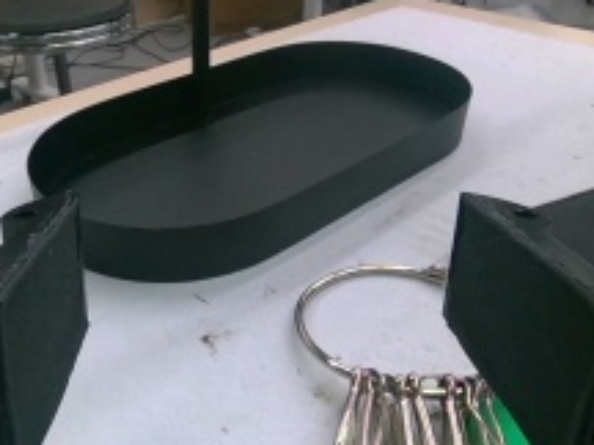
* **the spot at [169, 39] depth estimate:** 257.4 centimetres
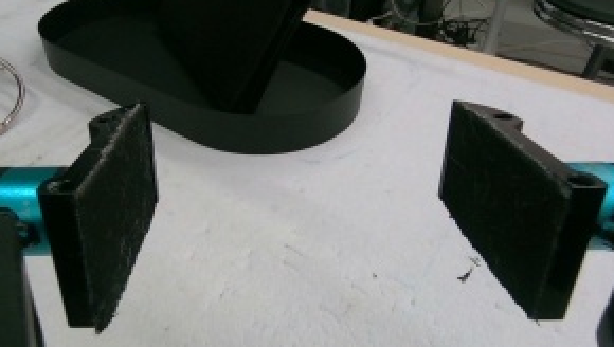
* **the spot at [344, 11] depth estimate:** 160.8 centimetres
